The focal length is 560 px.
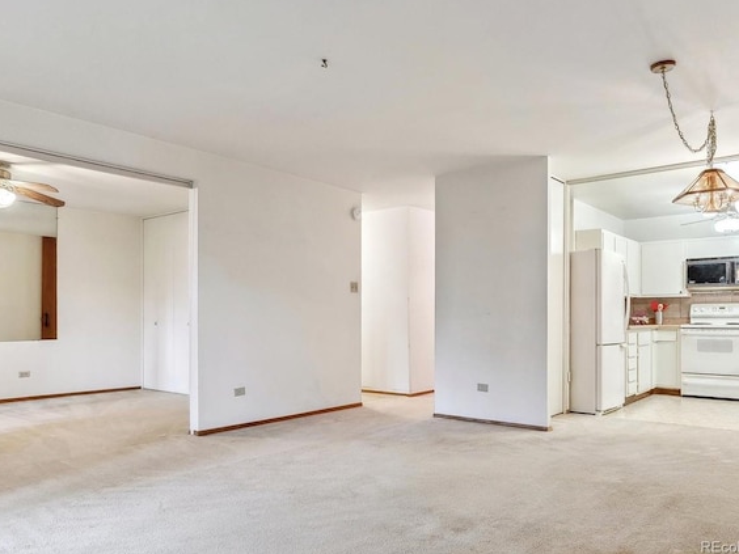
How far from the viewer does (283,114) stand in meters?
3.94

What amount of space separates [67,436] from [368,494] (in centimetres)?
298

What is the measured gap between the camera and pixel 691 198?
436cm

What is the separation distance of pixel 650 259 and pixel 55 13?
7.31 metres

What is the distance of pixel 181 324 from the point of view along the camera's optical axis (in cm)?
736

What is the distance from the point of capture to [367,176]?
18.8 feet

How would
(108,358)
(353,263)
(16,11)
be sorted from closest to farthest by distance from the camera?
(16,11) < (353,263) < (108,358)

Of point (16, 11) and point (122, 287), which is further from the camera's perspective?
point (122, 287)

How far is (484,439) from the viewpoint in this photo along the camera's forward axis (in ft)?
15.0

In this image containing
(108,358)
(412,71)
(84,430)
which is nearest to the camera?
(412,71)

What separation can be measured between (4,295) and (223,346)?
356 centimetres

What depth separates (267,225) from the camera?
5.43 metres

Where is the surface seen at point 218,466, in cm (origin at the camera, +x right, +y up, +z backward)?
(-101, -127, -376)

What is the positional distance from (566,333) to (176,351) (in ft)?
16.0

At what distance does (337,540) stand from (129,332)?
620 centimetres

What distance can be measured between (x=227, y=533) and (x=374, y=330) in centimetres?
487

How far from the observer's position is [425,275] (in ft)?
24.4

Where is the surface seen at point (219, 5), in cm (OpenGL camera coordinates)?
(-67, 121, -251)

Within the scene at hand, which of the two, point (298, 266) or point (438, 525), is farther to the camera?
point (298, 266)

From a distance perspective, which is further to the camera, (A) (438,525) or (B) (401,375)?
(B) (401,375)

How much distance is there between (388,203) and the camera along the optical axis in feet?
23.2

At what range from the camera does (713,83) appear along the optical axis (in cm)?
335

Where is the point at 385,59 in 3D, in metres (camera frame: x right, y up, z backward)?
(0.09, 1.18, -3.06)
